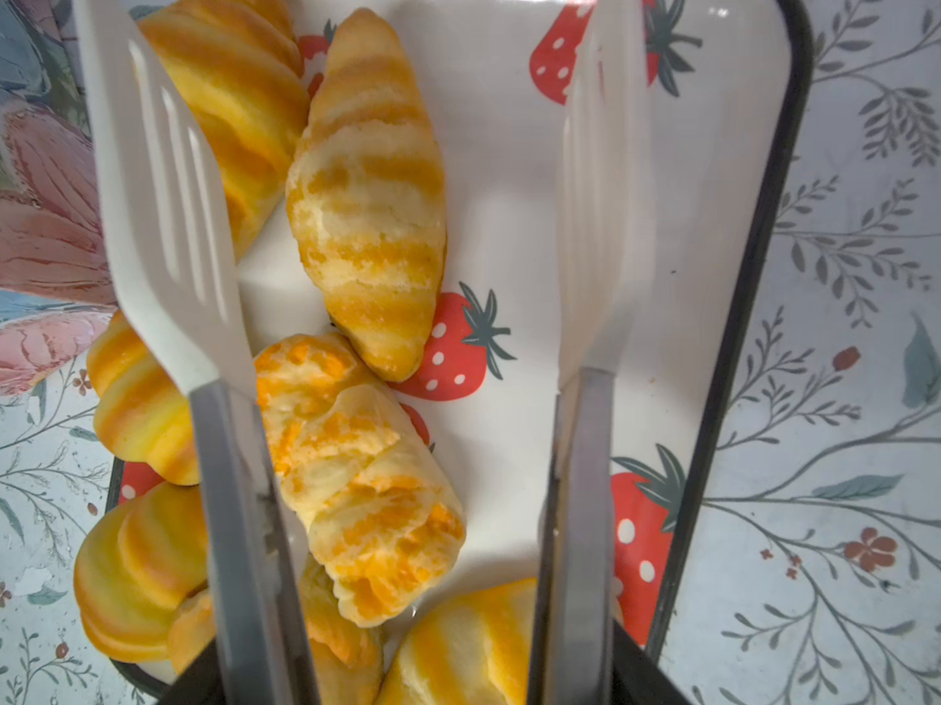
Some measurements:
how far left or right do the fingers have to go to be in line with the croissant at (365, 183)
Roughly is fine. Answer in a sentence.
The left-right offset of the croissant at (365, 183) with respect to the end effector is 19 millimetres left.
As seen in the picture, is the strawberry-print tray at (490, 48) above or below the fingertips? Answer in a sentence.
In the picture, the strawberry-print tray at (490, 48) is above the fingertips.
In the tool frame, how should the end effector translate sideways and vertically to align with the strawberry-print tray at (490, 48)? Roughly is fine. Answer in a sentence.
In the gripper's own frame, pointing the fingers straight at the strawberry-print tray at (490, 48) calls for a shift of 32 millimetres right and 121 millimetres up.
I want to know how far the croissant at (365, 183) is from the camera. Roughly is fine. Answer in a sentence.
Relative to the camera, the croissant at (365, 183) sits at a depth of 160 millimetres.
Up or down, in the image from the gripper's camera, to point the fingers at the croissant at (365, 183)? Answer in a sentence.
In my own camera frame, to point at the croissant at (365, 183) I have to go up.
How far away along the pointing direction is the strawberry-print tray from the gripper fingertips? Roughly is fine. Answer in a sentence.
The approach-axis offset between the TCP and the strawberry-print tray is 170 millimetres.
